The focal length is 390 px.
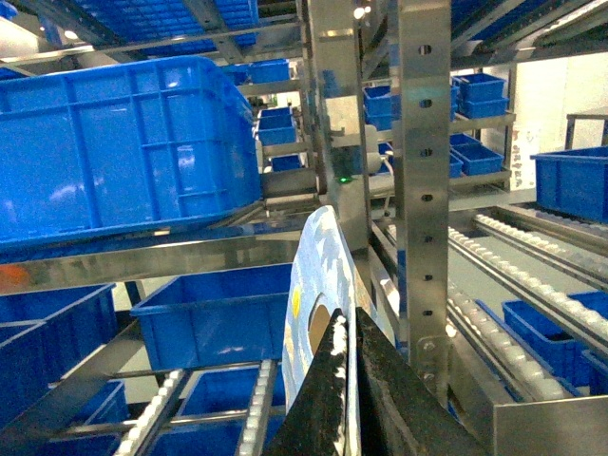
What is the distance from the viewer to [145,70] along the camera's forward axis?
0.366 meters

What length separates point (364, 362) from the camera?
3.10 inches

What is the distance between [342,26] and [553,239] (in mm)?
1069

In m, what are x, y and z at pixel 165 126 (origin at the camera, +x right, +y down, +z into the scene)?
(-0.145, -0.105, 0.373)

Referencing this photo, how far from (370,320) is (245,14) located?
84.3 cm

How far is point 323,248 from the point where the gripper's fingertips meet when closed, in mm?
38

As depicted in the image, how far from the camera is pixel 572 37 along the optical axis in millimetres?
1038

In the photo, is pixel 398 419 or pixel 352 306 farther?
pixel 352 306

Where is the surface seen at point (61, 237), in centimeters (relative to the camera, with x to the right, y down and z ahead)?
(-25.8, 0.3, 38.6)

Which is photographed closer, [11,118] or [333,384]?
[333,384]

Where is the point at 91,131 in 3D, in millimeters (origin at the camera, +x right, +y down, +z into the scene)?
(-219, -101, 374)

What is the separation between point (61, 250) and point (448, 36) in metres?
0.447

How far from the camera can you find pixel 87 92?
36.7 cm

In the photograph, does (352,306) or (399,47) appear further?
(399,47)

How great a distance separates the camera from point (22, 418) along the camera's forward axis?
0.732m

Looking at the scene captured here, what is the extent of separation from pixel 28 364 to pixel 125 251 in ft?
2.404

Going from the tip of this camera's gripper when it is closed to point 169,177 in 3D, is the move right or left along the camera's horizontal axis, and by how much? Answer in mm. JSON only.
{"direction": "left", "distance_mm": 154}

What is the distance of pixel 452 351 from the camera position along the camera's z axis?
0.480 metres

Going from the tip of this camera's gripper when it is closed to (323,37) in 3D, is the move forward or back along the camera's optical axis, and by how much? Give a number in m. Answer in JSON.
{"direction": "forward", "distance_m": 0.251}

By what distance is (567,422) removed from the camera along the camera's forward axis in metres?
0.371

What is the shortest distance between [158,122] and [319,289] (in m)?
0.316

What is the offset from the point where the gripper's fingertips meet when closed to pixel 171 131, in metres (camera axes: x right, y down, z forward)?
(-0.150, -0.124, 0.277)

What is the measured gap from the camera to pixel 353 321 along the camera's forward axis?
90mm

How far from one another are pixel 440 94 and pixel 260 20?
0.600m

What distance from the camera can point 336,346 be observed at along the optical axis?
7.9 centimetres

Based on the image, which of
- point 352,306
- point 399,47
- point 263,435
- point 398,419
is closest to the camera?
point 398,419

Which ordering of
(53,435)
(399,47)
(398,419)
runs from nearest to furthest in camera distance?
(398,419) → (399,47) → (53,435)
